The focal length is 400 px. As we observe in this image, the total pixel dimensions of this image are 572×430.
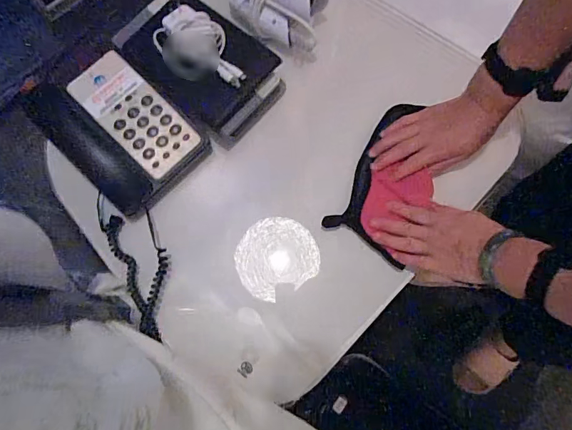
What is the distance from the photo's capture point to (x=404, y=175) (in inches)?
21.11

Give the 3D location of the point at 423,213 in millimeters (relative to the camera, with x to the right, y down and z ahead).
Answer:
(173, -2, 514)

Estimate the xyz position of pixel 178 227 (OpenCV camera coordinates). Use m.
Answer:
(-0.168, 0.019, 0.628)

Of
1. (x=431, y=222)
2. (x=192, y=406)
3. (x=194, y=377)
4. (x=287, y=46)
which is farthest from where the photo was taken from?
(x=287, y=46)

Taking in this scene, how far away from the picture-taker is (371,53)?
0.616 metres

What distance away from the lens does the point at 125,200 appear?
53.1 cm

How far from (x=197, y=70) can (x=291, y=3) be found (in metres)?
0.165

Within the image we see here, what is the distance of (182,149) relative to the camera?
538 millimetres

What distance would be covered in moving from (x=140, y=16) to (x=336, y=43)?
0.286 m

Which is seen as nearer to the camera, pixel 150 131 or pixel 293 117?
pixel 150 131

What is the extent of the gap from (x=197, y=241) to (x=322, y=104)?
29.3 centimetres

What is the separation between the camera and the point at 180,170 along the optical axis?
1.788 feet

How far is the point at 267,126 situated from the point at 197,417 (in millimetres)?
423

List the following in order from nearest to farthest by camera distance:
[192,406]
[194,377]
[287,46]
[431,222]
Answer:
[192,406], [194,377], [431,222], [287,46]

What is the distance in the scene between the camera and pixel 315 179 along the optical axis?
2.219 feet

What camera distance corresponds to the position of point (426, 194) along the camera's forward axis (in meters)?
0.523

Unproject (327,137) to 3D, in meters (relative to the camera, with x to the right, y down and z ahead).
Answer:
(0.067, -0.126, 0.660)

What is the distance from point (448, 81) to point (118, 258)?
542 millimetres

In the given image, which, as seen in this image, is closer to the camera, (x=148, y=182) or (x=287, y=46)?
(x=148, y=182)

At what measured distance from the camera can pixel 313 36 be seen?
578 mm

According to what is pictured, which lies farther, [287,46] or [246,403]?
[287,46]

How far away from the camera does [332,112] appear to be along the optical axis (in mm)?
645

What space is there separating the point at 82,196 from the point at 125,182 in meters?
0.069
